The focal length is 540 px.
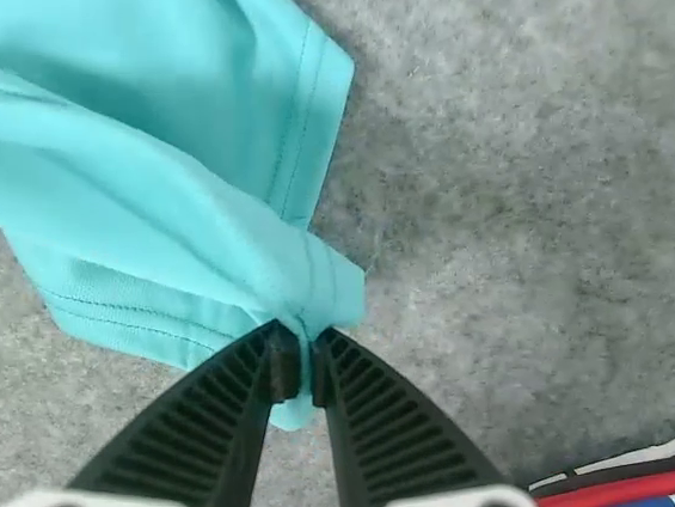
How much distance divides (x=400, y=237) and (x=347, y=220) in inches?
0.90

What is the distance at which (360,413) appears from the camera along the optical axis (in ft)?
0.331

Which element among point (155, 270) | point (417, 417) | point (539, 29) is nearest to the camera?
point (417, 417)

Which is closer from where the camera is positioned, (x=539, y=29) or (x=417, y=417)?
(x=417, y=417)

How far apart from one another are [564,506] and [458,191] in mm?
132

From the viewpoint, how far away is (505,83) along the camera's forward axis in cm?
20.4

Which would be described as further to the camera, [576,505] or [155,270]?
[576,505]

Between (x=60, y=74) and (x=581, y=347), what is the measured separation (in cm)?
22.9

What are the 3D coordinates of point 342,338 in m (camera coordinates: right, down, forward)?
(0.001, 0.020, 0.127)

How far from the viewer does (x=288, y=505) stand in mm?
250

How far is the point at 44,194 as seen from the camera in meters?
0.163

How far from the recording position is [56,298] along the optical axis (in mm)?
204

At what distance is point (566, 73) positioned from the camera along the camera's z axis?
8.05 inches

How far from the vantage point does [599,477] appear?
0.769 feet

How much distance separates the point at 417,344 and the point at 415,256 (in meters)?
0.039

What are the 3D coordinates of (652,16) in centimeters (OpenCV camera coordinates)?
(11.6, -8.7, 20.1)

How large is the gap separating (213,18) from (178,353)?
0.399 feet

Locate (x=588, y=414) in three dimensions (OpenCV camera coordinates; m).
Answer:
(0.112, 0.071, 0.247)

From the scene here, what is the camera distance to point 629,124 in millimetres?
212

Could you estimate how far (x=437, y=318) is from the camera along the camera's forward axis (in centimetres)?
22.9

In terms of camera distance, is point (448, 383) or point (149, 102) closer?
point (149, 102)

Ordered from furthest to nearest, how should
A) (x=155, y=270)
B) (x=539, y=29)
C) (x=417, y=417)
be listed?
(x=539, y=29), (x=155, y=270), (x=417, y=417)

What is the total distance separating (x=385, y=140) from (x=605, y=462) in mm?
176
